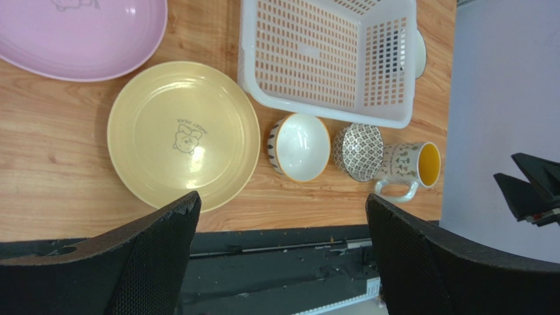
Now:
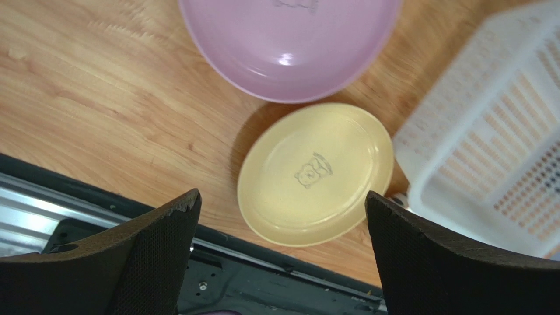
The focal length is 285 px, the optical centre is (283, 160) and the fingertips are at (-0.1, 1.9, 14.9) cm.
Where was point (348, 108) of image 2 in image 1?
[174, 65]
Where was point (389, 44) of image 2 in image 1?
[179, 10]
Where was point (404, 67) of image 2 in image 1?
[207, 25]
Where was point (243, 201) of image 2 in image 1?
[138, 191]
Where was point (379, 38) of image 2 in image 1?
[164, 2]
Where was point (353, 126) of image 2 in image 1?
[194, 82]
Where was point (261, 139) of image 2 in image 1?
[108, 125]
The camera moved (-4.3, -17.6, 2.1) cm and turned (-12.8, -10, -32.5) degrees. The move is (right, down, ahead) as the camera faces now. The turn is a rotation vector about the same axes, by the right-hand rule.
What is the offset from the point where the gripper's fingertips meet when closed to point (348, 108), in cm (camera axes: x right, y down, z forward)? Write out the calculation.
In image 1: (174, 65)
Lens distortion: small
Without the rotation = (174, 65) rotated by (12.8, 10, 32.5) degrees = (307, -41)
Shift in y = -41 - 108 = -149 px
Pixels from centre = -41 - 160 = -201 px
Depth = (focal length * move down - pixels from centre * move ahead) / shift = (285 * (-17.6) - (-201) * 2.1) / (-149) = (-5016 - (-422.1)) / (-149) = -4593.9 / (-149) = 30.8 cm
Right of the camera = (x - centre x) * depth / focal length = (348 - 283) * 30.8 / 285 = 7.0 cm
Down from the camera = (y - centre y) * depth / focal length = (108 - 160) * 30.8 / 285 = -5.6 cm
Offset = (right, down, depth) - fingertips = (7.0, -5.6, 30.8) - (-0.1, 1.9, 14.9) = (7.1, -7.5, 15.9) cm
Would closing now pinch that exact spot? no
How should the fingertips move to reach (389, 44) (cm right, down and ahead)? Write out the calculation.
In image 1: (179, 10)
Lens distortion: small
Without the rotation = (179, 10) rotated by (12.8, 10, 32.5) degrees = (346, -102)
Shift in y = -102 - 44 = -146 px
Pixels from centre = -102 - 160 = -262 px
Depth = (focal length * move down - pixels from centre * move ahead) / shift = (285 * (-17.6) - (-262) * 2.1) / (-146) = (-5016 - (-550.2)) / (-146) = -4465.8 / (-146) = 30.6 cm
Right of the camera = (x - centre x) * depth / focal length = (389 - 283) * 30.6 / 285 = 11.4 cm
Down from the camera = (y - centre y) * depth / focal length = (44 - 160) * 30.6 / 285 = -12.5 cm
Offset = (right, down, depth) - fingertips = (11.4, -12.5, 30.6) - (-0.1, 1.9, 14.9) = (11.5, -14.4, 15.7) cm
Would closing now pinch that exact spot? no
